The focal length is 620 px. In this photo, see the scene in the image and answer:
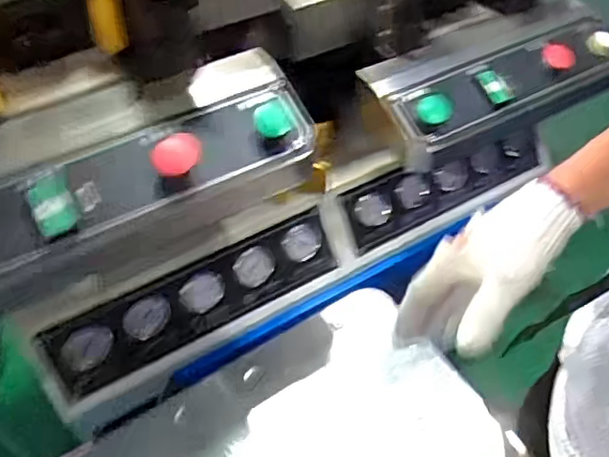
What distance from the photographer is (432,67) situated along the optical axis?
81.8 centimetres

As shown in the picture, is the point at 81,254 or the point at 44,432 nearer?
the point at 81,254

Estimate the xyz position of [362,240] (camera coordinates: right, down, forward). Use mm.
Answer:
(93, 19, 986)

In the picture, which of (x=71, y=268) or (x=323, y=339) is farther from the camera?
(x=323, y=339)

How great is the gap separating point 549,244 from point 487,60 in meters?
0.480

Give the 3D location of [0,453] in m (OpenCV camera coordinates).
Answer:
(-0.669, 0.498, 1.467)

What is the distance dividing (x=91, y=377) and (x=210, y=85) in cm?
42.0

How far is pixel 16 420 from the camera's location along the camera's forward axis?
143.9cm

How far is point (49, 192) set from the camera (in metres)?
0.622

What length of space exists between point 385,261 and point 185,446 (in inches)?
16.99

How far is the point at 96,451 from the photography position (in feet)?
2.374

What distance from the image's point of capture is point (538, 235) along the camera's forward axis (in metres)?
0.450

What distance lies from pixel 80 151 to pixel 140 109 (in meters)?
0.075

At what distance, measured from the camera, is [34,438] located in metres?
1.444

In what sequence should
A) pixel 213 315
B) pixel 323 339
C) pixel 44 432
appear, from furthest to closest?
pixel 44 432, pixel 213 315, pixel 323 339

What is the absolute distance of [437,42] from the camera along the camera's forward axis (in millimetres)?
874

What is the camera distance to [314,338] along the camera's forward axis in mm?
809

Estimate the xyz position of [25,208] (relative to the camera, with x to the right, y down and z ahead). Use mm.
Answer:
(-263, -20, 621)

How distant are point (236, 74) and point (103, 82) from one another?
0.141m

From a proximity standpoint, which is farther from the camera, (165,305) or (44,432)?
(44,432)

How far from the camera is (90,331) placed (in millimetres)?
840

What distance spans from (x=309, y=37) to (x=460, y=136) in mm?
248

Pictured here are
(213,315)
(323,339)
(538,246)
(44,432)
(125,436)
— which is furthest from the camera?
(44,432)
